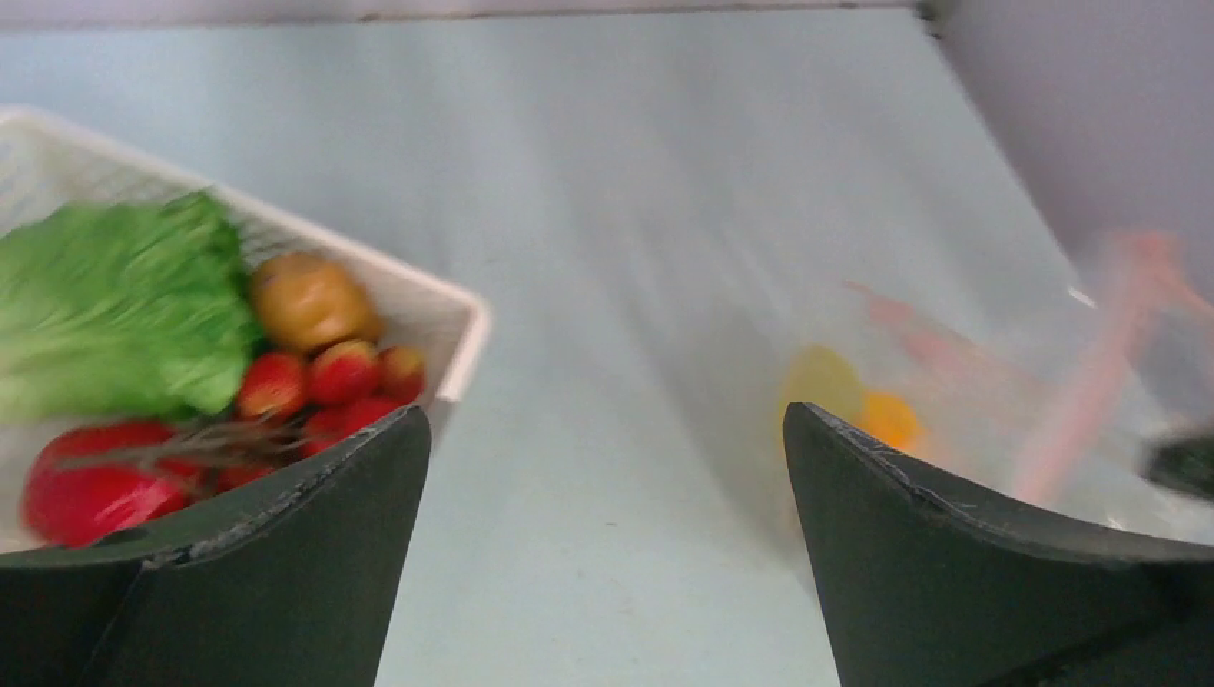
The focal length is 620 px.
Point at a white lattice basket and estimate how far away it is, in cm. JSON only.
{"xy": [65, 165], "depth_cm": 36.0}
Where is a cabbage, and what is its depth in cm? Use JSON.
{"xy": [128, 325], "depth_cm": 30.4}
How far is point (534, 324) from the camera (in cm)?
46.2
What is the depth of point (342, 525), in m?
0.103
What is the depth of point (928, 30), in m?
0.741
